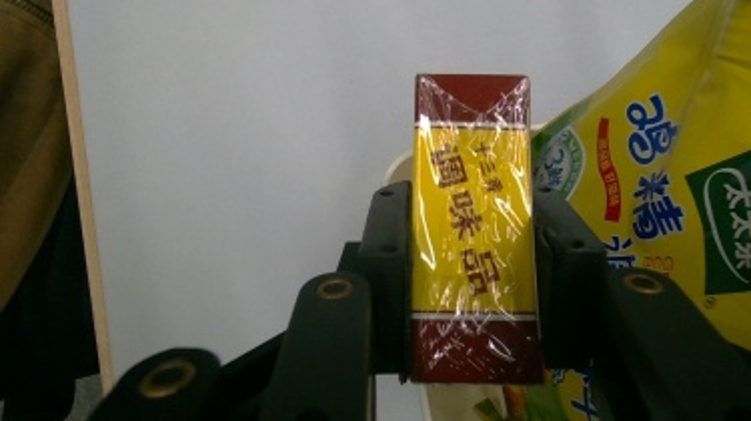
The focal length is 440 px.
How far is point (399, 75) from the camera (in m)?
0.281
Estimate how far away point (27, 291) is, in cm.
29.6
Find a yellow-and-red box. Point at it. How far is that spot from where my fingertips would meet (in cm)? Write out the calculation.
Where the fingertips would meet: pixel (458, 212), depth ≈ 11.2 cm
Yellow-and-red box: pixel (473, 233), depth ≈ 8.9 cm
Forward = object depth − fingertip depth = 8.9 − 11.2 = -2.3 cm
Right of the fingertips ≈ 0.1 cm
Down from the fingertips ≈ 0.3 cm
Straight-line distance = √(forward² + right² + down²) = √((-2.3)² + 0.1² + 0.3²) = 2.3 cm
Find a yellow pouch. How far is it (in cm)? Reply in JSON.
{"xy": [721, 195], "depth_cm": 11.3}
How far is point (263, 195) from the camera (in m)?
0.255
